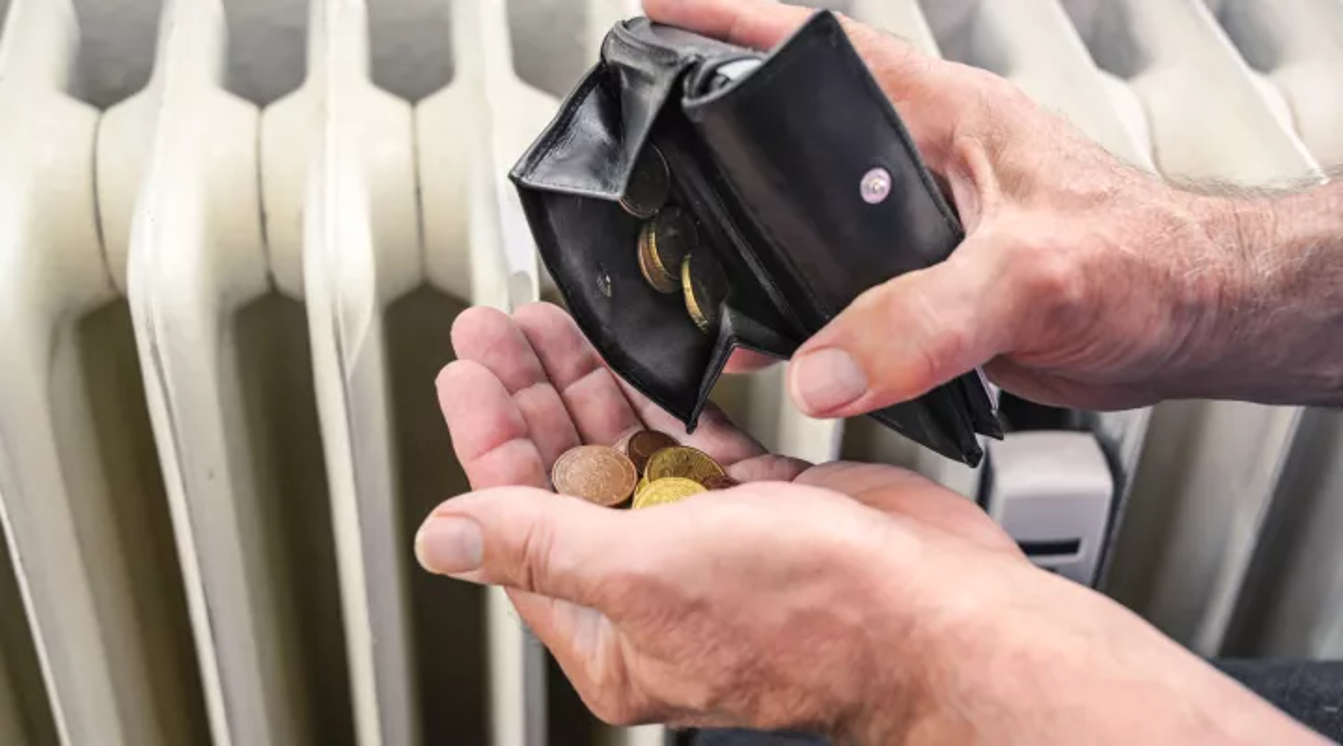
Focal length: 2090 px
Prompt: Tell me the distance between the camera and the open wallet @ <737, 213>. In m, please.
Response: 0.458m.

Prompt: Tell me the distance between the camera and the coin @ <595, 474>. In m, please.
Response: 0.511m.

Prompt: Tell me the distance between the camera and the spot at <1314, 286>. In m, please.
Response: 0.525m.

